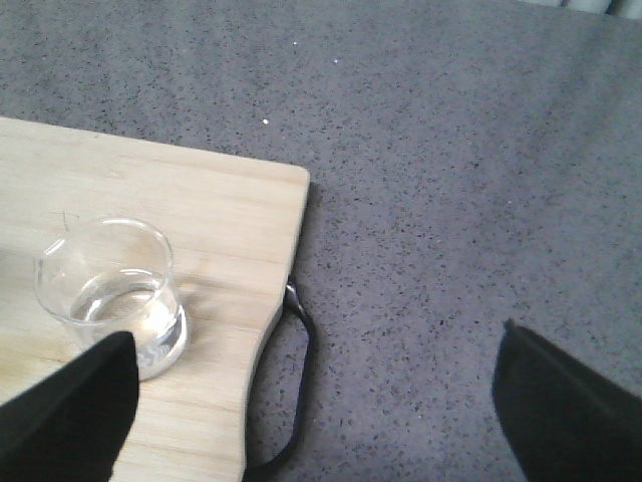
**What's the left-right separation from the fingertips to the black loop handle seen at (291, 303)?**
left 1.6 cm

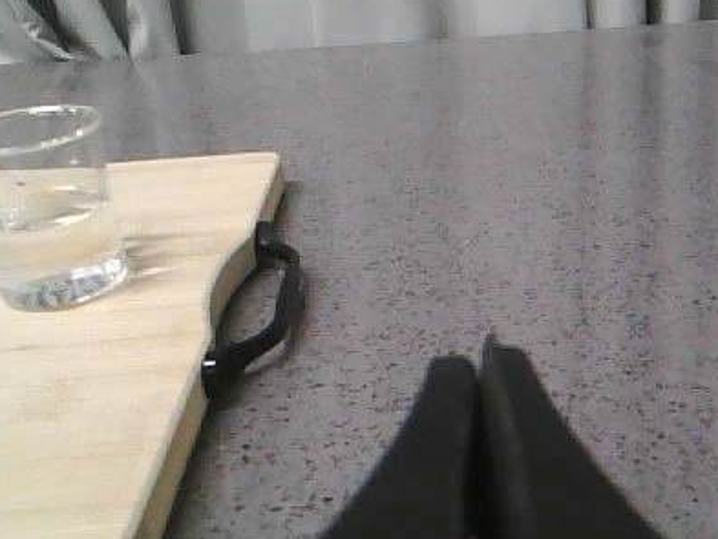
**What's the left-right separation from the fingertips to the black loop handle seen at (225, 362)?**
left 8.2 cm

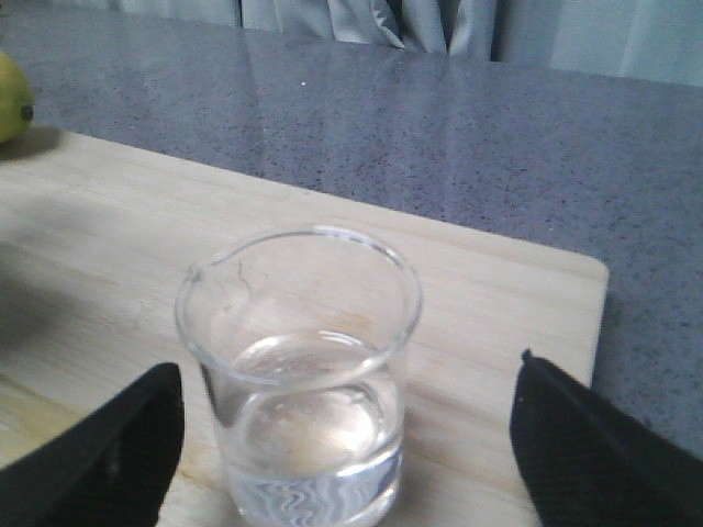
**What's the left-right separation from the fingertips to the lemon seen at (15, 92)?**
left 17.6 cm

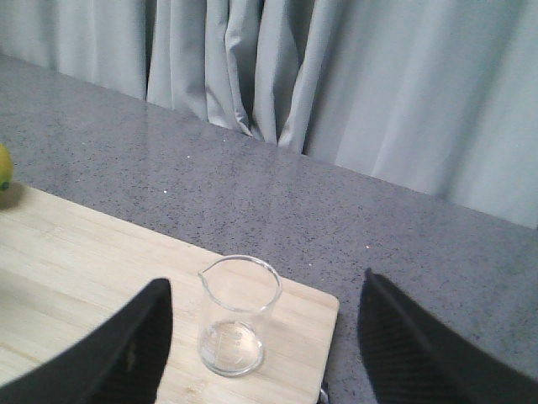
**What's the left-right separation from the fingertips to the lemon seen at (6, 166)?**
left 21.9 cm

